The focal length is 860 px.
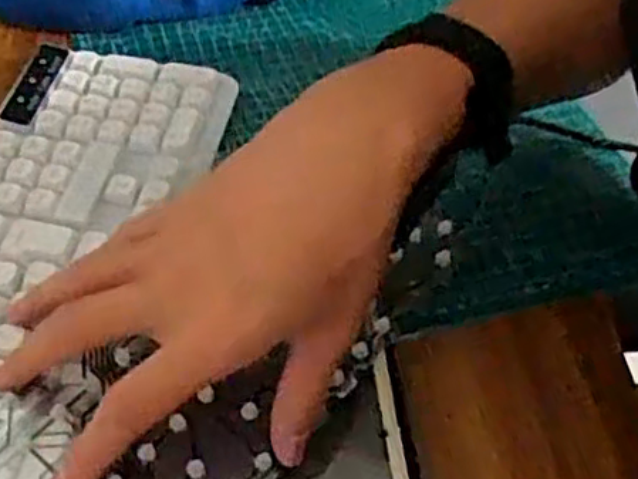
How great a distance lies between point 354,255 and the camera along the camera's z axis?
1.066ft

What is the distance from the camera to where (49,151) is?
468 millimetres

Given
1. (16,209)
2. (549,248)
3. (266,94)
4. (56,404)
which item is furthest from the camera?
(266,94)

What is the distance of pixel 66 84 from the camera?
501mm

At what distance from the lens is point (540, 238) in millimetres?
487

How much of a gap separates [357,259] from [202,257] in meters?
0.060

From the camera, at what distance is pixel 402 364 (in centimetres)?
41.8

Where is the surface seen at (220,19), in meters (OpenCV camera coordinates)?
(-0.067, -0.152, 0.584)

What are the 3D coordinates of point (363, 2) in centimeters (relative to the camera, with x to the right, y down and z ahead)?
(3.2, -17.3, 62.7)

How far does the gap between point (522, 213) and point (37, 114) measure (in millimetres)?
280

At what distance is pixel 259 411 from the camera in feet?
1.256

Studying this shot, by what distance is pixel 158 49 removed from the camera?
0.578 metres

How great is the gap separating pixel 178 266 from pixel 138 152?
5.95 inches

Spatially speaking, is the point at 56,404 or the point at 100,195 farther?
the point at 100,195

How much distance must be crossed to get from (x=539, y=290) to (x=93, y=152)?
0.249 meters

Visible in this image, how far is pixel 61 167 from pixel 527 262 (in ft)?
0.838

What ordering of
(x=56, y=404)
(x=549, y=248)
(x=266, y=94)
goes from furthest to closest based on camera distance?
1. (x=266, y=94)
2. (x=549, y=248)
3. (x=56, y=404)

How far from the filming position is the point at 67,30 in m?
0.567

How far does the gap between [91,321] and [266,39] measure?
0.309m

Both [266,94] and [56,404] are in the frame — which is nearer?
[56,404]

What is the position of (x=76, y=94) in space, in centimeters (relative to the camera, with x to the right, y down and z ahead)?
(-14.4, -8.6, 49.8)

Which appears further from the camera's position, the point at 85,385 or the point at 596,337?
the point at 596,337

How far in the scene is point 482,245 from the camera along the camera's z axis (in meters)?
0.473
